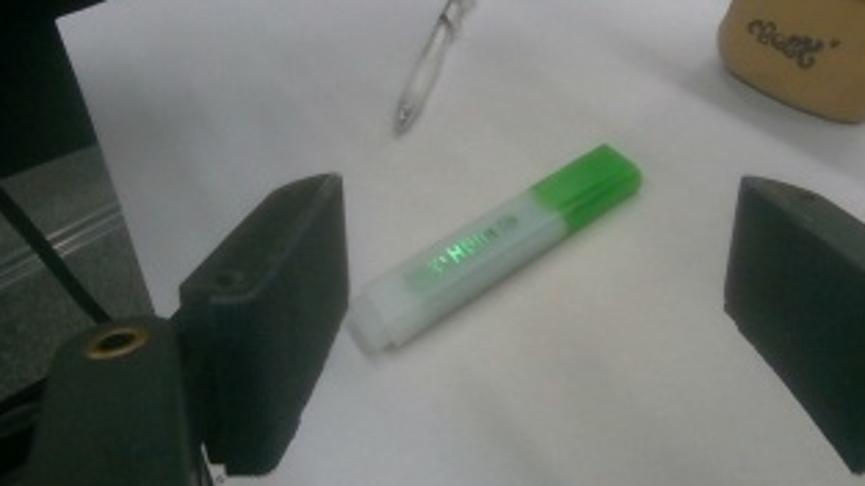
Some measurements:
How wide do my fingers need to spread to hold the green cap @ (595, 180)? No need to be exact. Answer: 2 centimetres
